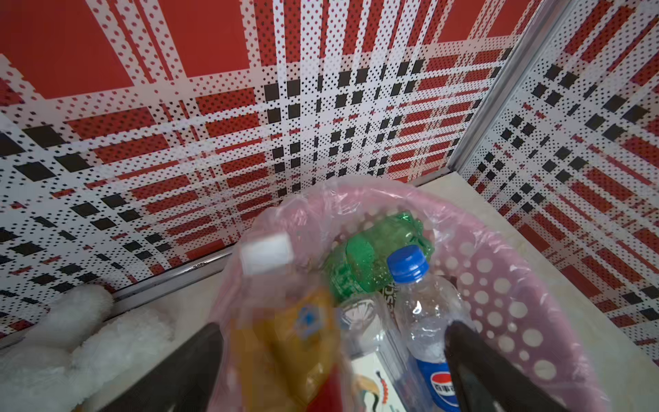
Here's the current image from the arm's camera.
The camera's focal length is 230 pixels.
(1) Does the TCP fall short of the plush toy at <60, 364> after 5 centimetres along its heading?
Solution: Yep.
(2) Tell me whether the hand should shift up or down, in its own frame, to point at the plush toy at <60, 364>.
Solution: Down.
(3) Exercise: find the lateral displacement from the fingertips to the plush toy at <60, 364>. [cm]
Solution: 31.8 centimetres left.
